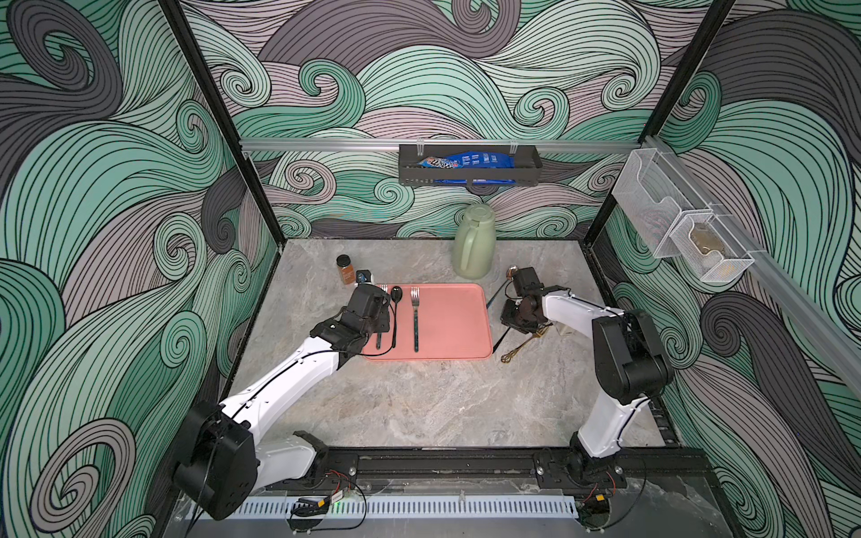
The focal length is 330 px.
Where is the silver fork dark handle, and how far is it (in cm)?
(415, 291), 105.8 cm
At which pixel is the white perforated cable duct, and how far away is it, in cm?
(255, 505), 70.8 cm
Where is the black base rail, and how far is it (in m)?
(378, 471), 0.759 m
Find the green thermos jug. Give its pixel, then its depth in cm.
(474, 240), 94.9 cm
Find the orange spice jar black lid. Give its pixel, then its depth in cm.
(343, 260), 104.0 cm
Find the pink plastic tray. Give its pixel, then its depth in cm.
(445, 322), 99.4 cm
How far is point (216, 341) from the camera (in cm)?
89.4
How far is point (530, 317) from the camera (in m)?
0.807
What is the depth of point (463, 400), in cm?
85.9
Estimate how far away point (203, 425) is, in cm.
40.5
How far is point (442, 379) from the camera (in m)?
0.893
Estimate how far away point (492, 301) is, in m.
1.061
